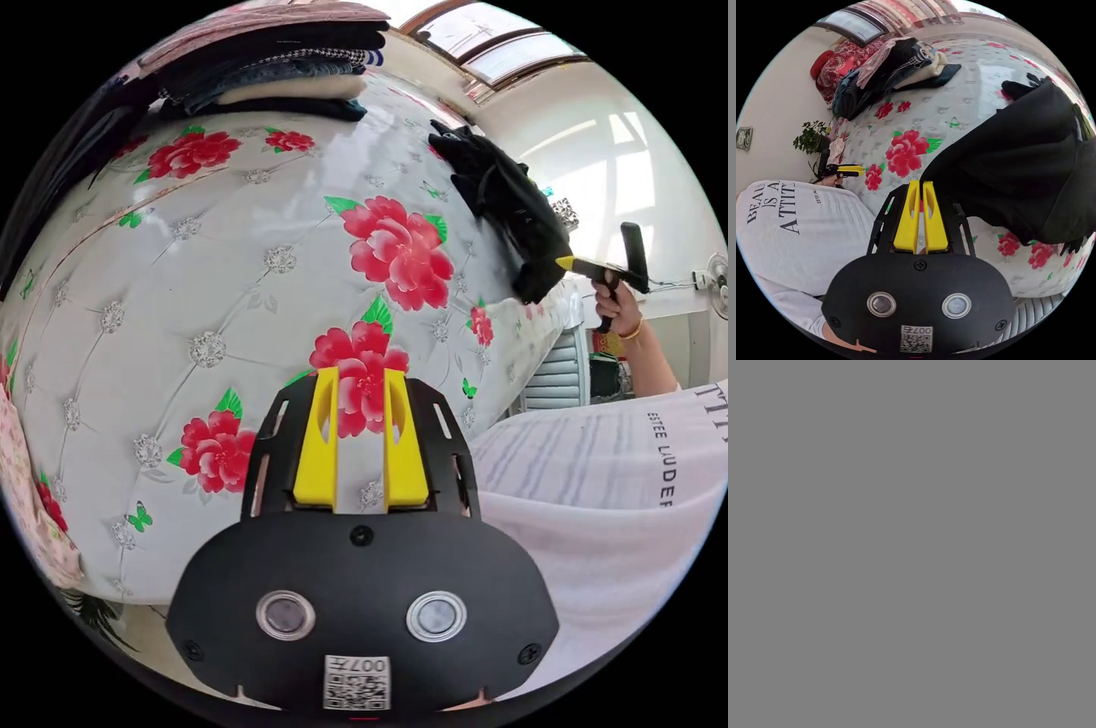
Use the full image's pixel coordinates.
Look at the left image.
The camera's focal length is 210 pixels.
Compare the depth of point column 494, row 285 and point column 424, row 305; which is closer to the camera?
Point column 424, row 305.

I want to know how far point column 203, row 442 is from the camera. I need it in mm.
183 mm.

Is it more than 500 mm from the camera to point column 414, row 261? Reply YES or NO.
NO.

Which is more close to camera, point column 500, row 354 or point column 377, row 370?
Point column 377, row 370.

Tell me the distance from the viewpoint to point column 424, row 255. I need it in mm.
350 mm.

